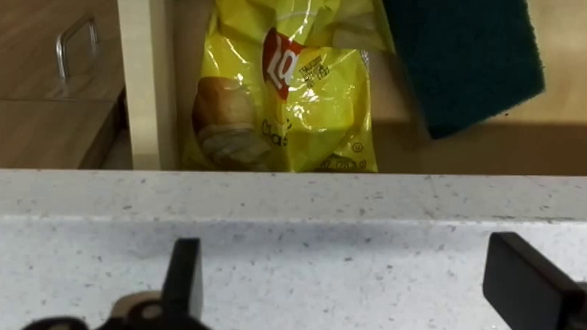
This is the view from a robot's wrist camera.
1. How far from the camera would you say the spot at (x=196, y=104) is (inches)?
The depth is 12 in.
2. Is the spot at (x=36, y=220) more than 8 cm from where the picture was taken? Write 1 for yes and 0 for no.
1
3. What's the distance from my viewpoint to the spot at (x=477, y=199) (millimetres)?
Close to 214 mm.
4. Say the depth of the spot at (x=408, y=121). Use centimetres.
Roughly 35 cm from the viewpoint.
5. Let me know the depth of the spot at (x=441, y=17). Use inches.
Around 12 in.
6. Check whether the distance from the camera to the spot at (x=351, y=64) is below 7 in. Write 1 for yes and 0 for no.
0
